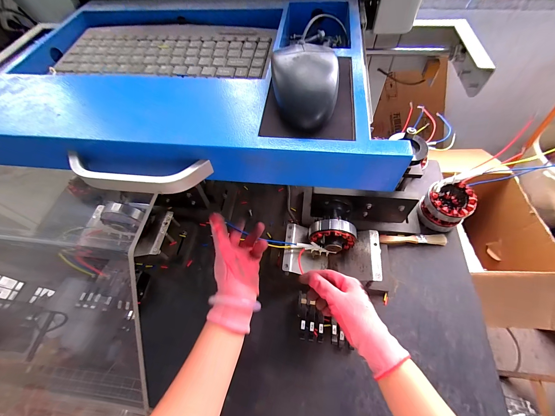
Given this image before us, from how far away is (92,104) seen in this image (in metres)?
0.25

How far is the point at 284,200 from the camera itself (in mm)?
608

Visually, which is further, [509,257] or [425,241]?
[509,257]

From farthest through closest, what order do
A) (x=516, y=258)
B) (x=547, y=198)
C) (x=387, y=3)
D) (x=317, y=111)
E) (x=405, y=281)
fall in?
(x=547, y=198) → (x=516, y=258) → (x=405, y=281) → (x=387, y=3) → (x=317, y=111)

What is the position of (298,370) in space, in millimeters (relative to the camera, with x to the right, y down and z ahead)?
(37, 285, 428)

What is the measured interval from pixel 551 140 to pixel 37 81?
185.6 cm

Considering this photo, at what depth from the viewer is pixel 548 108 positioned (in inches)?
41.58

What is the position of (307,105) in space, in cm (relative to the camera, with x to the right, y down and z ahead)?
(2.5, -8.6, 20.4)

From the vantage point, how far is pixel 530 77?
3.319ft

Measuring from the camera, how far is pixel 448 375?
0.41 metres

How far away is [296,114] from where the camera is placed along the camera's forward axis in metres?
0.21

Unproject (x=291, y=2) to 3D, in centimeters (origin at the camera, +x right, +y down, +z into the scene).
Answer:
(2.0, -28.8, 34.2)

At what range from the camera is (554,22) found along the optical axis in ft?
2.84

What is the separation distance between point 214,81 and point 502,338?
5.038ft

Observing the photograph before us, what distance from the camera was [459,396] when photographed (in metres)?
0.40

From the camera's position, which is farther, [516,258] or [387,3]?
[516,258]

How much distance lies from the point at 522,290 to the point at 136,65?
1.18m

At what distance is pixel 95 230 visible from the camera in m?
0.51

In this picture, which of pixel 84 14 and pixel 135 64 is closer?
pixel 135 64

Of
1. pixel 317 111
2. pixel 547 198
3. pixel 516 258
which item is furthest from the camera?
pixel 547 198

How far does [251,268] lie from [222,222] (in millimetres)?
81

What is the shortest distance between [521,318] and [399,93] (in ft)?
3.31

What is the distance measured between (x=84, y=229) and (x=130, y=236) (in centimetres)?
9.2
